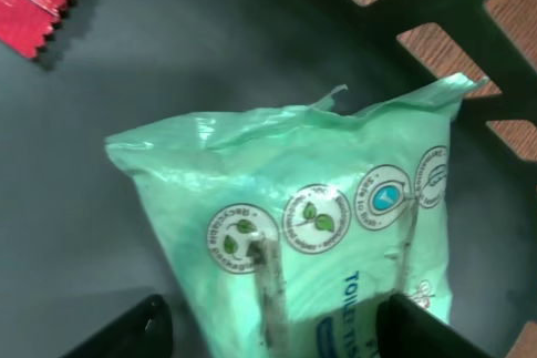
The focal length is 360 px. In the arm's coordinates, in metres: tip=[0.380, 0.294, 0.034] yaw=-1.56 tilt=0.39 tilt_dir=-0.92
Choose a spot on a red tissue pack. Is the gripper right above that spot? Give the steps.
Red tissue pack: at (13, 10)
Where the gripper would land: (275, 314)
Offset right in the picture ≈ -0.054 m
Offset up in the picture ≈ 0.073 m
Picture right, in the arm's axes = (cos(yaw), sin(yaw)) = (cos(-1.56), sin(-1.56)) = (0.011, -1.000)
Picture up, in the arm's axes = (-sin(yaw), cos(yaw)) = (1.000, 0.011)
Move = offset right × picture right + offset up × picture up = -0.054 × (0.011, -1.000) + 0.073 × (1.000, 0.011) = (0.072, 0.055) m
Goal = tip + move = (0.380, 0.294) + (0.072, 0.055) = (0.452, 0.349) m
Length of the move = √(0.072² + 0.055²) = 0.091 m
Lined up (within 0.02 m)? 0.091 ≥ 0.02, so no
